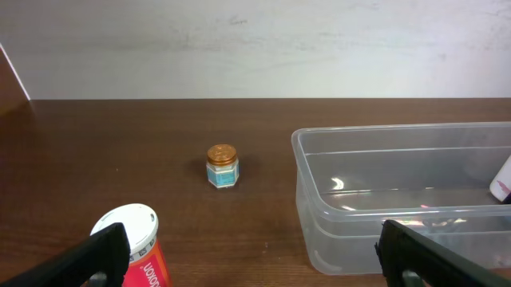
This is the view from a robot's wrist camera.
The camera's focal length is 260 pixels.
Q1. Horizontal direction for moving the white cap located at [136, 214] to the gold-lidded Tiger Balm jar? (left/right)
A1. Right.

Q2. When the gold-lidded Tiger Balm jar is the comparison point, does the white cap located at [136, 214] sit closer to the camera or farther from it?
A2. Closer.

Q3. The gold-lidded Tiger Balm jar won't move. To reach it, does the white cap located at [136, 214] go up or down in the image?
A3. Up.

